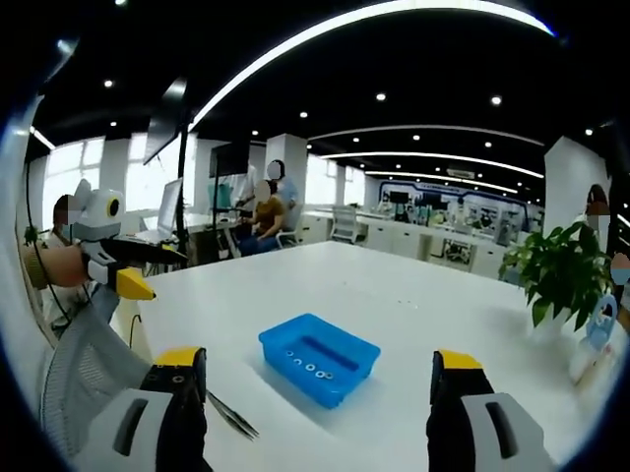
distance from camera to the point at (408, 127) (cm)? About 302 centimeters from the camera.
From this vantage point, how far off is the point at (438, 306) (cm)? Around 54 centimeters.
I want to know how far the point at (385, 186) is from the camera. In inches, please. Estimated at 228 inches.
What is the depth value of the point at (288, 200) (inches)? That's 98 inches.
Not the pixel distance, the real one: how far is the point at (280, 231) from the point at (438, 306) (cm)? 208 centimeters or so.
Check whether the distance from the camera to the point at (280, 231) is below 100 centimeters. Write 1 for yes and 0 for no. 0
